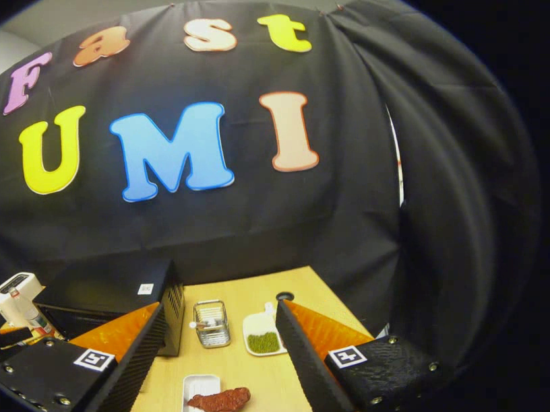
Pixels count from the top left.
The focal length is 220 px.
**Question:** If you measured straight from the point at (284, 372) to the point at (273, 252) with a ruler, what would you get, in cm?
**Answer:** 44.5

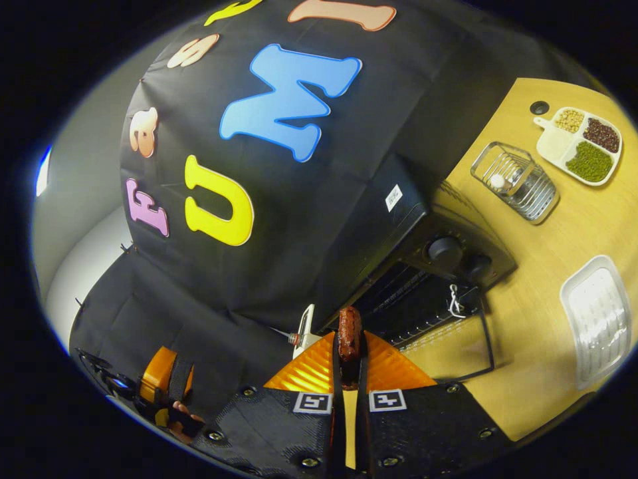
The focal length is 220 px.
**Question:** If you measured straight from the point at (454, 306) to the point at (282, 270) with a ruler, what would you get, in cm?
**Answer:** 61.4

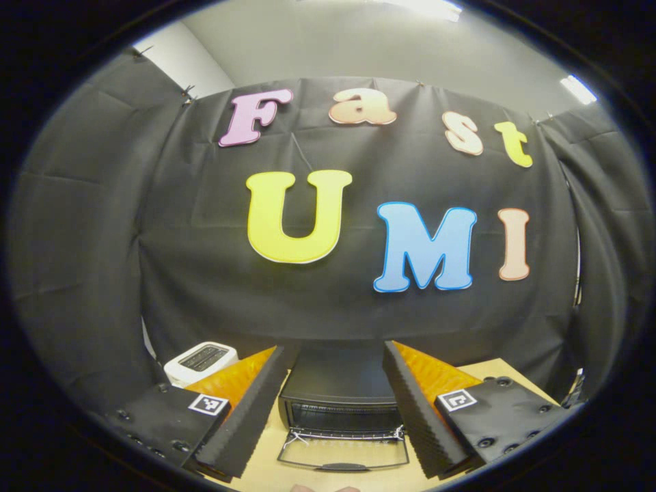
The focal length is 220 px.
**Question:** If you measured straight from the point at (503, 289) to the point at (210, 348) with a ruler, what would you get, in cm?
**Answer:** 105.5

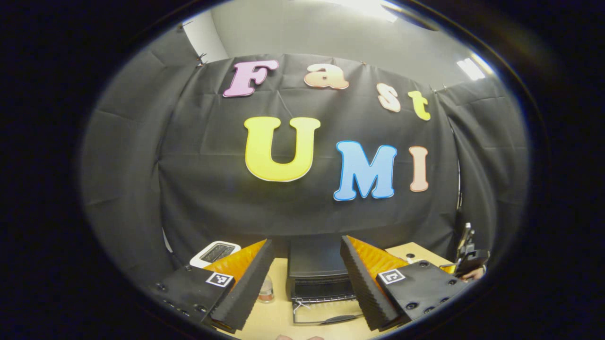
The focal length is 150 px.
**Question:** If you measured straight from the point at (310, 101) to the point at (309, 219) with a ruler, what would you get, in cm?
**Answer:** 66.0

